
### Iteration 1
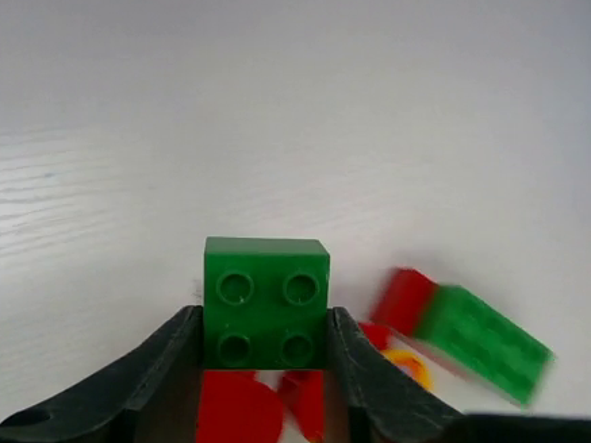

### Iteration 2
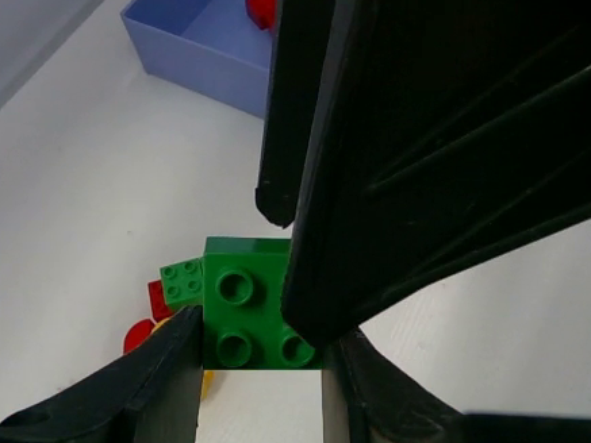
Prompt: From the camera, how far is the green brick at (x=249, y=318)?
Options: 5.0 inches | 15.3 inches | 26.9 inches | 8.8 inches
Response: 5.0 inches

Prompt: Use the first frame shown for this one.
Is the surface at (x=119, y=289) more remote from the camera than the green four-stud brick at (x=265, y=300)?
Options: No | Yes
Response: Yes

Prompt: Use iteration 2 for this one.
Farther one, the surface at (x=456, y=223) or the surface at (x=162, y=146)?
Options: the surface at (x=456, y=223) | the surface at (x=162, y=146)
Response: the surface at (x=162, y=146)

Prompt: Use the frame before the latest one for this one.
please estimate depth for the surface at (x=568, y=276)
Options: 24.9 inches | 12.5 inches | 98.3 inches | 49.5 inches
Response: 12.5 inches

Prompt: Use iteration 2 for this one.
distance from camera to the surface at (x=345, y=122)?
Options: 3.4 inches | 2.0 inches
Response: 3.4 inches

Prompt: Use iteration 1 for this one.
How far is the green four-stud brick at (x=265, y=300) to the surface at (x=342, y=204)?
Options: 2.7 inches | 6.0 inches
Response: 6.0 inches

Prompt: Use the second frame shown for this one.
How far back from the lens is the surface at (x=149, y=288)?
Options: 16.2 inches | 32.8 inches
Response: 16.2 inches

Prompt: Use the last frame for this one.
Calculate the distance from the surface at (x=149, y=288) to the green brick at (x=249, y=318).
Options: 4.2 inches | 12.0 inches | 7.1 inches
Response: 12.0 inches

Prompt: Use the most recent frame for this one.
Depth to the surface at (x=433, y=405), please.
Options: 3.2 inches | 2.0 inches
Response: 3.2 inches

